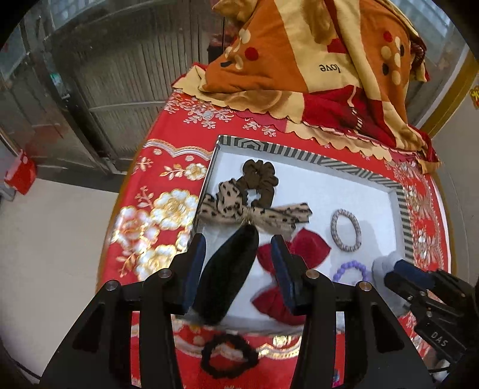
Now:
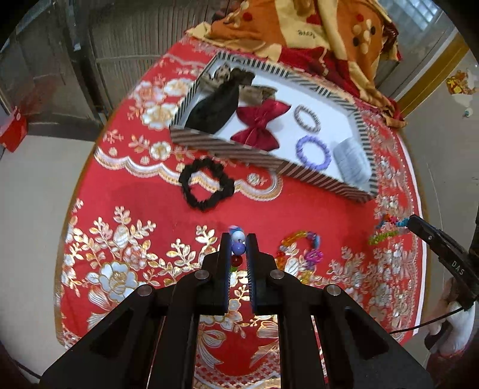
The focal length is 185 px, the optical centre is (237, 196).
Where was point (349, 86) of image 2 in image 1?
[384, 135]
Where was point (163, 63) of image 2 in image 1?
[146, 163]
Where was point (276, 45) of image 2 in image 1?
[296, 94]
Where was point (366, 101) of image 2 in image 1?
[402, 149]
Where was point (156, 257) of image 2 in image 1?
out of view
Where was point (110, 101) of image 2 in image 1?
[113, 149]
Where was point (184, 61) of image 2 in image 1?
[175, 149]
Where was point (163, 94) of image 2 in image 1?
[154, 226]
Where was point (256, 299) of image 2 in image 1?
on the gripper
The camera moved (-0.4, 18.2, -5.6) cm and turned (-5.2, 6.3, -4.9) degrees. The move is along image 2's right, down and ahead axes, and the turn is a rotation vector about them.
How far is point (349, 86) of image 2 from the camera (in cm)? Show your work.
In image 1: (384, 135)
Lens distortion: too large to triangulate
Depth ≈ 40.5 cm
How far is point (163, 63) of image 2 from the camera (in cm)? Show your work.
In image 1: (146, 163)
Lens distortion: too large to triangulate
Depth ≈ 27.5 cm
